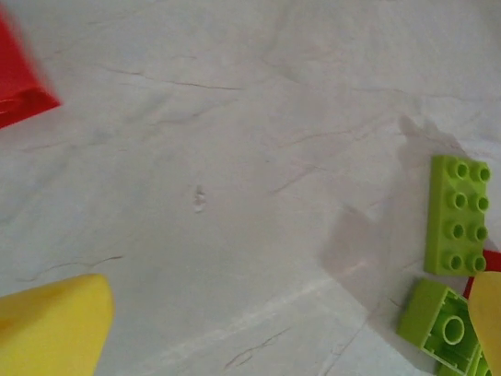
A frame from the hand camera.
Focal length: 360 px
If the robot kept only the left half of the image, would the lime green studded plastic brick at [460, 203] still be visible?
no

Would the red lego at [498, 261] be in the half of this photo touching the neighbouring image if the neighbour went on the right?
yes

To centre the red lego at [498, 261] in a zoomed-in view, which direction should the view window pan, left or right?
right

